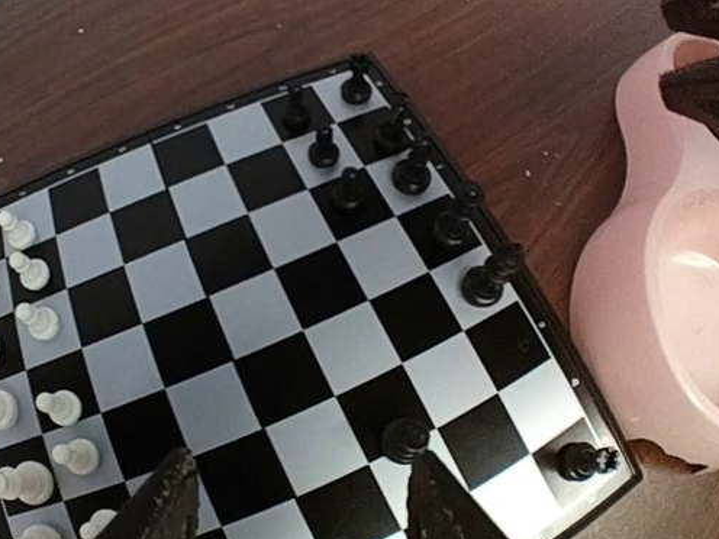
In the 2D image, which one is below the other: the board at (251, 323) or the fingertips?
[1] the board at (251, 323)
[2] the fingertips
2
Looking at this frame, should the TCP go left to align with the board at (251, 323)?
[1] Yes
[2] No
1
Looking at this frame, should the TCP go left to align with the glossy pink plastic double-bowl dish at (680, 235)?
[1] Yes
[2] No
2
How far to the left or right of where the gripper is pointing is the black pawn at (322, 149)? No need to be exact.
9 millimeters right
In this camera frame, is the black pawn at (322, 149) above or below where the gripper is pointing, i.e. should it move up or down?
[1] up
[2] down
1
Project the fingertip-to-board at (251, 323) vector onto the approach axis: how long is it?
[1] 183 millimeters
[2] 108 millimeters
2
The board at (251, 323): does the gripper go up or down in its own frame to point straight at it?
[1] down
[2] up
1
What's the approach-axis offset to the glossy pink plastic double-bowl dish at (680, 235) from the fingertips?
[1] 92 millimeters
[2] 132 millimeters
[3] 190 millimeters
2
